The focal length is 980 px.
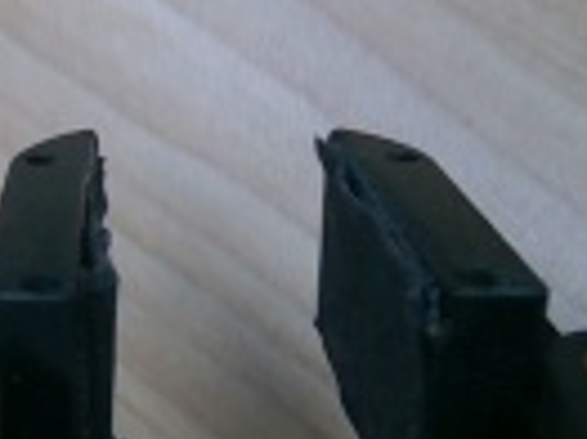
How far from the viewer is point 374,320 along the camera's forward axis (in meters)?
0.08

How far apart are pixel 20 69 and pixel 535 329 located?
0.10 m

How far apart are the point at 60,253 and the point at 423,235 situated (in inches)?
1.12

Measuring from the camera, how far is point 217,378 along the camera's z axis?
0.423ft

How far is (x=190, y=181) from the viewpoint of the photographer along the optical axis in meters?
0.14

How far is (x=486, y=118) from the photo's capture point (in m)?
0.14

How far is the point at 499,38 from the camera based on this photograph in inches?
5.84

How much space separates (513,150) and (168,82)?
5.0 centimetres

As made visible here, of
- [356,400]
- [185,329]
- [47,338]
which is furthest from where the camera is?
[185,329]

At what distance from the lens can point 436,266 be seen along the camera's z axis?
75mm

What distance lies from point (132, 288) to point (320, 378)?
0.091 feet

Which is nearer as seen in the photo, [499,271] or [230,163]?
[499,271]

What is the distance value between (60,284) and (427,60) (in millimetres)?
89

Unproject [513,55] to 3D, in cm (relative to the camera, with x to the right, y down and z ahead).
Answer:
(3.1, -2.4, 14.7)

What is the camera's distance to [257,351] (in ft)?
0.43

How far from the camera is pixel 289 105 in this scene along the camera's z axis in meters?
0.14

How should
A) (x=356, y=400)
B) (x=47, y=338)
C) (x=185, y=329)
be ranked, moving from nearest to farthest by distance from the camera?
(x=47, y=338) → (x=356, y=400) → (x=185, y=329)

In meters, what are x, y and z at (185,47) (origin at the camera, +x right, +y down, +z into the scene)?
(-0.017, -0.026, 0.148)

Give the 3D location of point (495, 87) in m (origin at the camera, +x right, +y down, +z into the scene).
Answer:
(0.028, -0.019, 0.146)

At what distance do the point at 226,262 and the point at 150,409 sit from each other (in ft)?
0.07

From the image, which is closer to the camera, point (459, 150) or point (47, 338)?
point (47, 338)

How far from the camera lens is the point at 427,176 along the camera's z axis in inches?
3.54
